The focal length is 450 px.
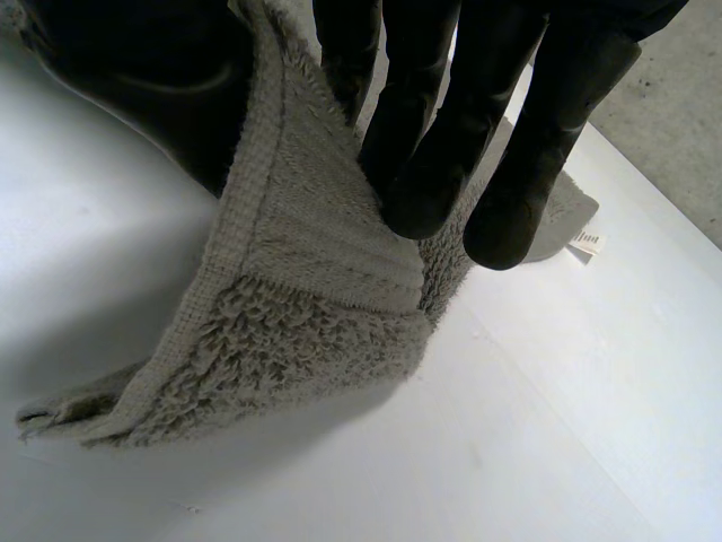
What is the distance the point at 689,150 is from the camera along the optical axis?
0.567 m

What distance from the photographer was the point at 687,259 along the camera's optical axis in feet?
1.484

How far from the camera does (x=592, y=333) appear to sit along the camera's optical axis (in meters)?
0.250

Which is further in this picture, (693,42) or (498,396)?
(693,42)

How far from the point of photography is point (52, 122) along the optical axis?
15.0cm

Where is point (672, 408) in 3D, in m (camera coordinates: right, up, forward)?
(0.177, -0.079, 0.247)

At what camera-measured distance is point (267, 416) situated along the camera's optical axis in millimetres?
129

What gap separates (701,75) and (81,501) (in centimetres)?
71.3

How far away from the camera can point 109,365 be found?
11.7 cm

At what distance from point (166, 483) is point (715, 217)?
70.0 cm

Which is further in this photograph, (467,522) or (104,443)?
(467,522)

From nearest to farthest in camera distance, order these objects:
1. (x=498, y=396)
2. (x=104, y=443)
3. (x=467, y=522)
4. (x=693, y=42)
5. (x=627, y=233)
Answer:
1. (x=104, y=443)
2. (x=467, y=522)
3. (x=498, y=396)
4. (x=627, y=233)
5. (x=693, y=42)

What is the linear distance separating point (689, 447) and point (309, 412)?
0.219 meters

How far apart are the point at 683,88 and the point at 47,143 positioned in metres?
0.679

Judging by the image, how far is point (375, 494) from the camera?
0.129 meters

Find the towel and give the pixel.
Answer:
(304, 293)

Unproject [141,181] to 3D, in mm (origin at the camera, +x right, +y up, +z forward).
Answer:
(-75, 30, 153)

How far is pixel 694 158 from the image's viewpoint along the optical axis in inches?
22.28
